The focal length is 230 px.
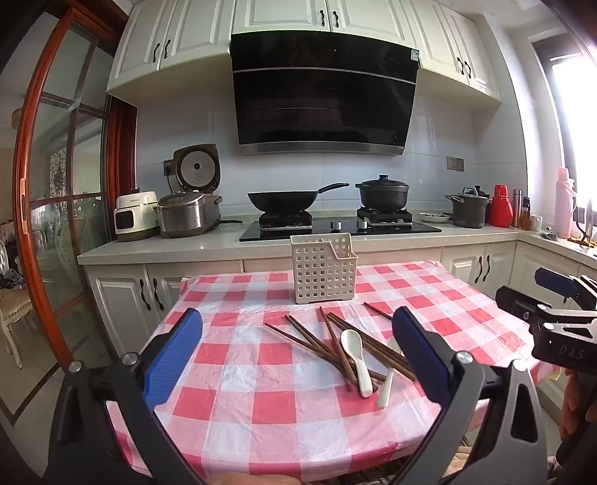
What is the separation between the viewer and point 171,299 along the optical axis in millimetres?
749

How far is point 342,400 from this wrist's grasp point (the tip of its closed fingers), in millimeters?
218

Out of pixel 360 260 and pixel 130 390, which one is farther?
pixel 360 260

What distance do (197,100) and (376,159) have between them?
3.684ft

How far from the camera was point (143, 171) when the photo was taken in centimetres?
115.2

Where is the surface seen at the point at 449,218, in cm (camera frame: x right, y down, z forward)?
(80.2, -14.5, 102.6)

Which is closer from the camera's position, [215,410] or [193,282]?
[215,410]

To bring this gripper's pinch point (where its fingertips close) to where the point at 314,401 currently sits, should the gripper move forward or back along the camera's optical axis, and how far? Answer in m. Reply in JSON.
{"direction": "forward", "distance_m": 0.124}

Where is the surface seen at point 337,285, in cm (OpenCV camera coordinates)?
(9.3, 9.2, 52.1)

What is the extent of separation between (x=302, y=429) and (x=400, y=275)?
1.828 feet

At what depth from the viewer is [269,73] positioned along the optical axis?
0.825m

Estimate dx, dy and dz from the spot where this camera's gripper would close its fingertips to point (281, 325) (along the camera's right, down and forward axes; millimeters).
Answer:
(-33, 125, 310)

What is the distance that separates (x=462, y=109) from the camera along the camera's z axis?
116.1 cm

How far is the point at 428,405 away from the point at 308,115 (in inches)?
45.39

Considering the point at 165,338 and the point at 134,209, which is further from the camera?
the point at 134,209

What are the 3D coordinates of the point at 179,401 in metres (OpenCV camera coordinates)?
(-0.166, 0.220, 0.239)

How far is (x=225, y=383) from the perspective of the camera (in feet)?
0.936

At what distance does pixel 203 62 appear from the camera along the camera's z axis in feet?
2.469

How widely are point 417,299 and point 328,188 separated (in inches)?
28.01

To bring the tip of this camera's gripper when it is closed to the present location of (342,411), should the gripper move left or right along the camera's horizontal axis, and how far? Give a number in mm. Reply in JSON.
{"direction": "right", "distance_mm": 58}

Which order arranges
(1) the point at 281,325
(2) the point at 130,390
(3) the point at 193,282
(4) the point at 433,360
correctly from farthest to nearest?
(3) the point at 193,282
(1) the point at 281,325
(4) the point at 433,360
(2) the point at 130,390

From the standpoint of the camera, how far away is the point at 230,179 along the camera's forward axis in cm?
121.2

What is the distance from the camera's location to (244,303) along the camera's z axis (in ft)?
1.756

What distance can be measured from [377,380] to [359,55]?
1.192m

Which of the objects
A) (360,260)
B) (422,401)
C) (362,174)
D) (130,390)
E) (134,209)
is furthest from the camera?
(362,174)

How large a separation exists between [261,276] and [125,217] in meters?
0.726

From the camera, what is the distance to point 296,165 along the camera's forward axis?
4.000ft
